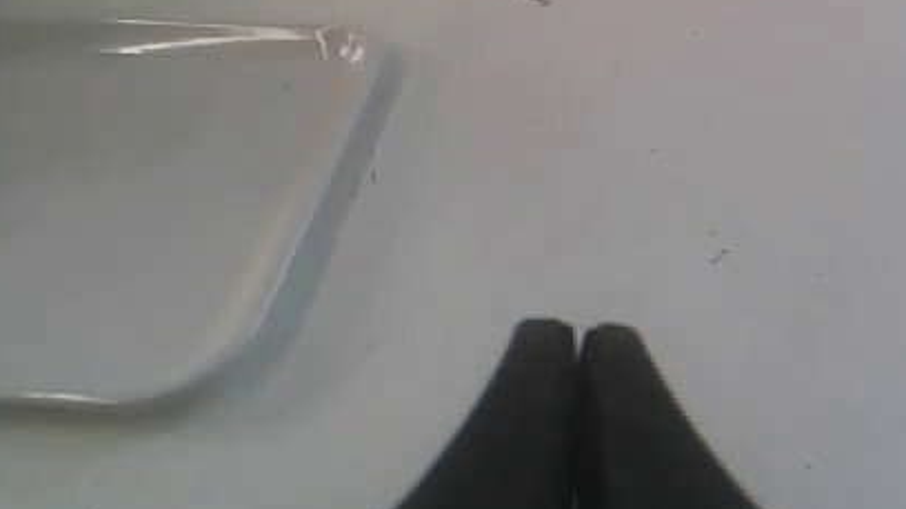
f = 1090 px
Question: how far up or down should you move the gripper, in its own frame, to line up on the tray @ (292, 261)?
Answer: 0.104 m down

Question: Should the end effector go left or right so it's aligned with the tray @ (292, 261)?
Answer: left

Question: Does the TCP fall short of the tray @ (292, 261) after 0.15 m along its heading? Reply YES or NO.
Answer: YES

